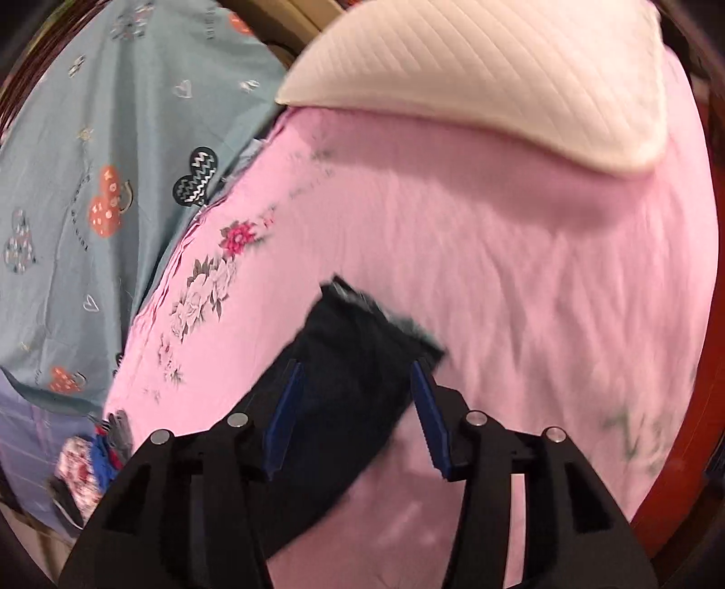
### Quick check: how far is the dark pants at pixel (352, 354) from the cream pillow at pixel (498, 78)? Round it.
9 inches.

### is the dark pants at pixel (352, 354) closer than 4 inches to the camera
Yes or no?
No.

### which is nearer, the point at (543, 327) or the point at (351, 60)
The point at (543, 327).

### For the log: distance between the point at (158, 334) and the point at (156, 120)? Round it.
18 inches.

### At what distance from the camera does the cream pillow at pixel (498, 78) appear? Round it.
6 inches.

